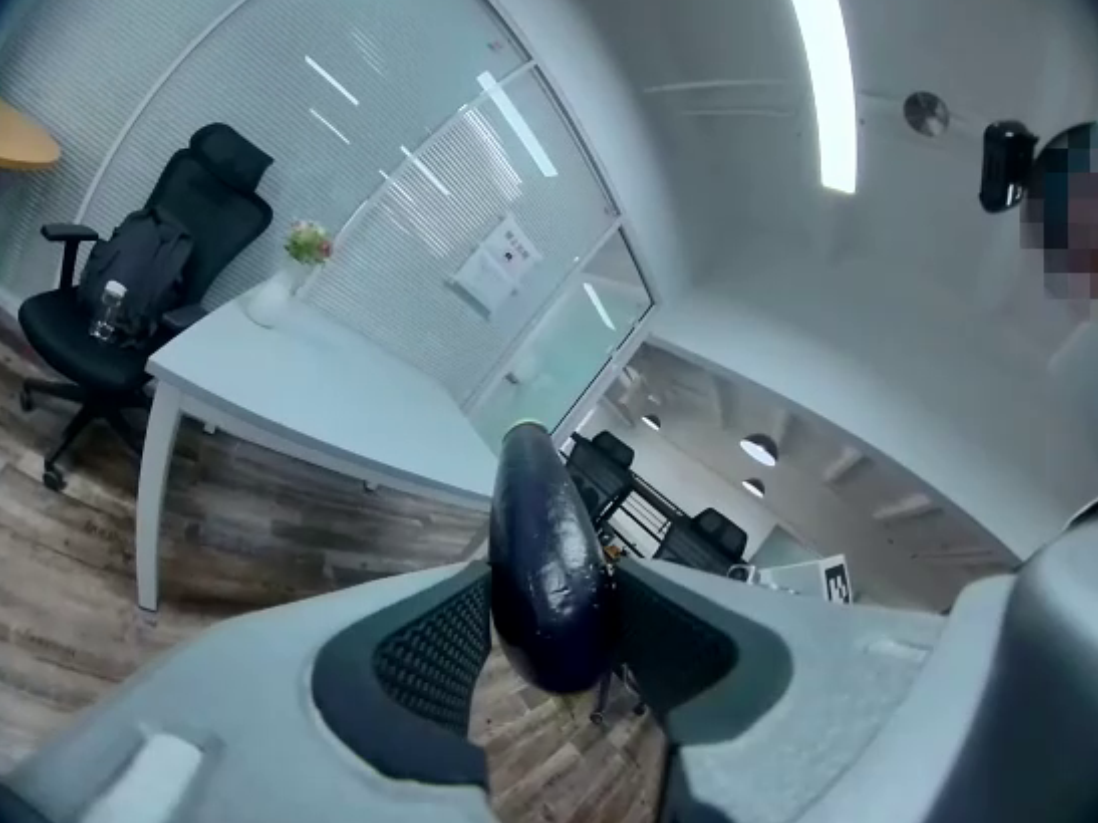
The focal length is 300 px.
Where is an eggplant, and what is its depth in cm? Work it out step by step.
Location: (551, 546)
Edge pixels: (490, 562), (603, 554)
Size in pixels = √((603 - 490)² + (562 - 554)²) = 113 px
Physical size ≈ 4.0 cm
Distance = focal length × physical size / size in pixels = 300 × 4.0 / 113 = 10.6 cm
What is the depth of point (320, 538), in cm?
104.9
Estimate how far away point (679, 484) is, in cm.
582.5
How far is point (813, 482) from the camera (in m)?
4.79
